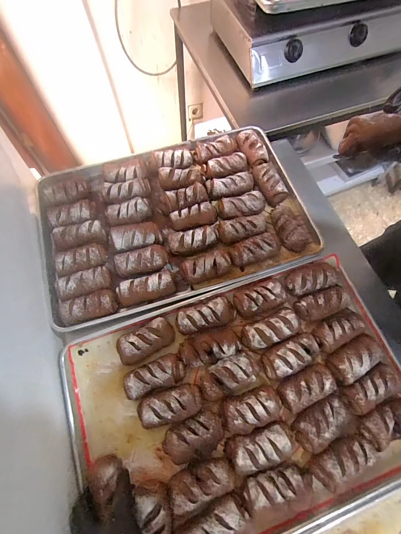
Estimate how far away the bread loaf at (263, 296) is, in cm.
56.6
